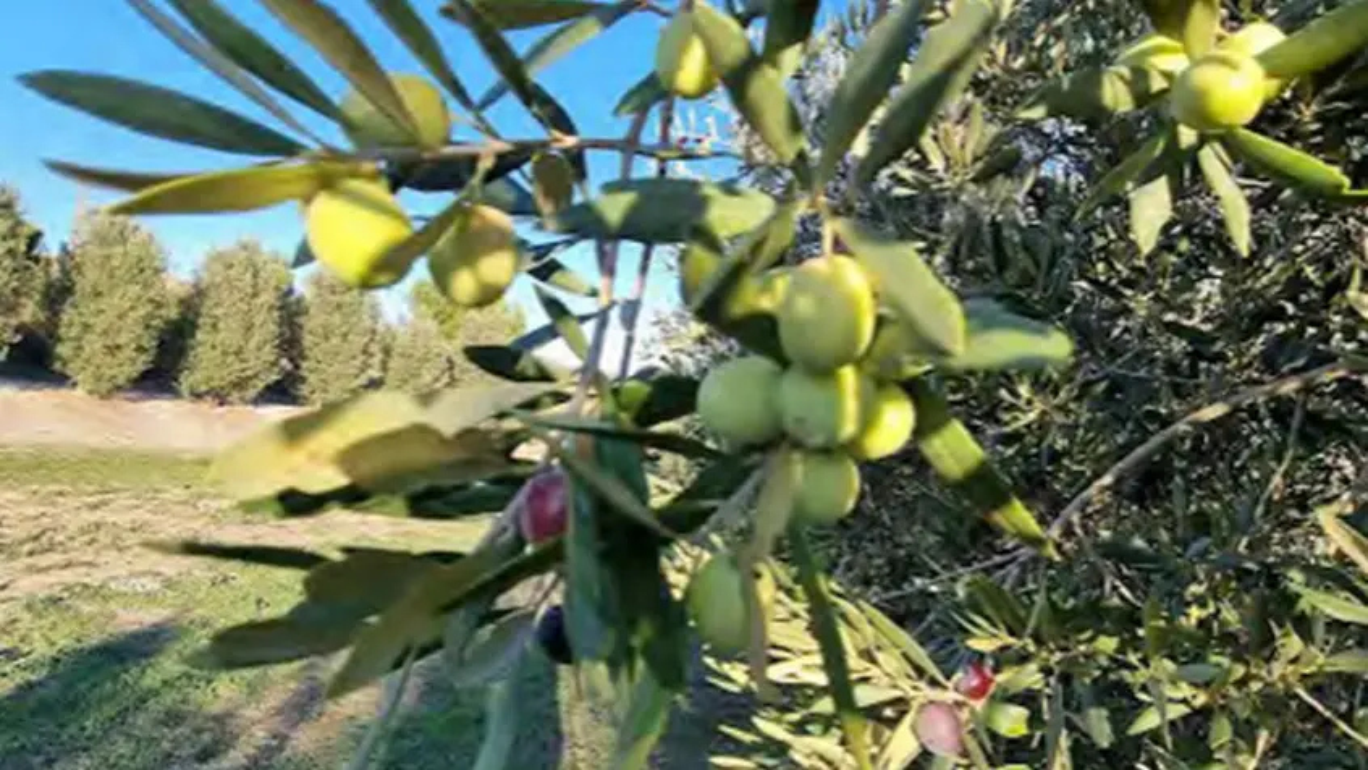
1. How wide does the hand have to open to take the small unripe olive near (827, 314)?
For the small unripe olive near (827, 314), the width is 1.8 cm.
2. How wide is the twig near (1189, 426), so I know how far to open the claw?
The true width of the twig near (1189, 426) is 0.5 cm.
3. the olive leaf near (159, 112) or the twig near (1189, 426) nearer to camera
Weighing the olive leaf near (159, 112) against the twig near (1189, 426) for camera distance, the nearer is the olive leaf.
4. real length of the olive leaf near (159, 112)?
Based on the photo, the length of the olive leaf near (159, 112) is estimated at 5.8 cm.
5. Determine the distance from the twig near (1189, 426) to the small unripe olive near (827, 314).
Measured in 3D, the distance from the twig near (1189, 426) to the small unripe olive near (827, 314) is 38.1 cm.
